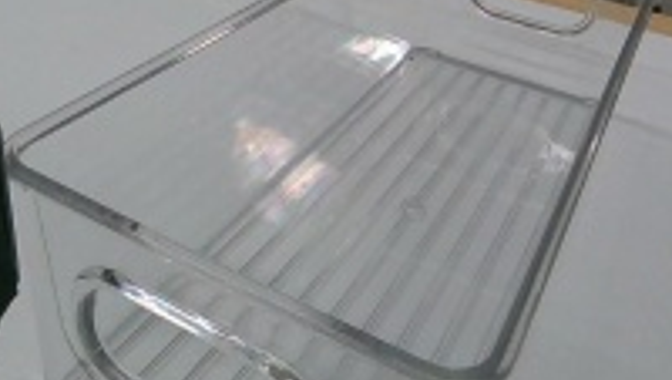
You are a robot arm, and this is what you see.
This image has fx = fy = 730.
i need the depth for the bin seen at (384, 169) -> Roughly 273 millimetres.
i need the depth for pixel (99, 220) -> Roughly 124 millimetres.
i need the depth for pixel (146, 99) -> Roughly 170 millimetres.
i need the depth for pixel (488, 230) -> Roughly 253 millimetres.
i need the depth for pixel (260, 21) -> Roughly 208 millimetres.
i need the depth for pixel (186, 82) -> Roughly 184 millimetres.
